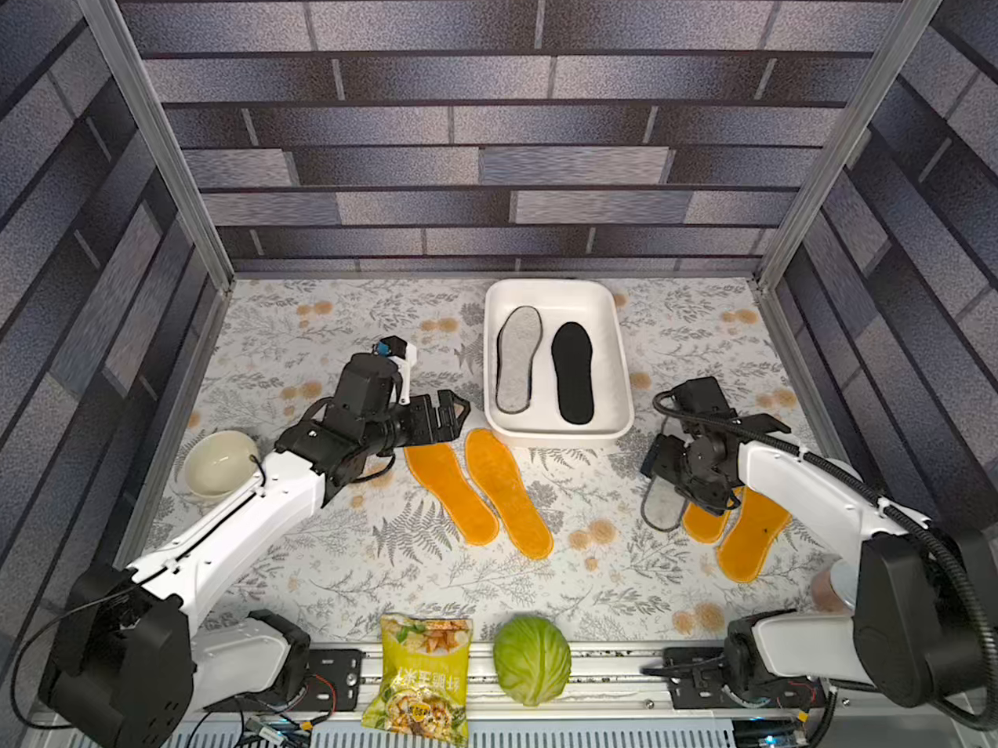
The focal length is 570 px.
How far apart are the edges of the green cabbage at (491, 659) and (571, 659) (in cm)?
10.1
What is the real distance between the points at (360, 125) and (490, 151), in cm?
23.9
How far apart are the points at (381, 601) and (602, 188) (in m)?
0.825
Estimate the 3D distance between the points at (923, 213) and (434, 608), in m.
0.922
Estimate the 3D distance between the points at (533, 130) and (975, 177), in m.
0.639
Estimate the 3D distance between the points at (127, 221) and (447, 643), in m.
0.815
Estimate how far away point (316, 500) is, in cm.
56.8
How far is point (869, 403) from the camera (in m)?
0.961
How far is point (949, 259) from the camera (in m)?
0.797
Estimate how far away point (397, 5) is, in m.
0.861
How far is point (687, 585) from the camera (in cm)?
83.6
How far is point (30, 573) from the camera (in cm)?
72.6
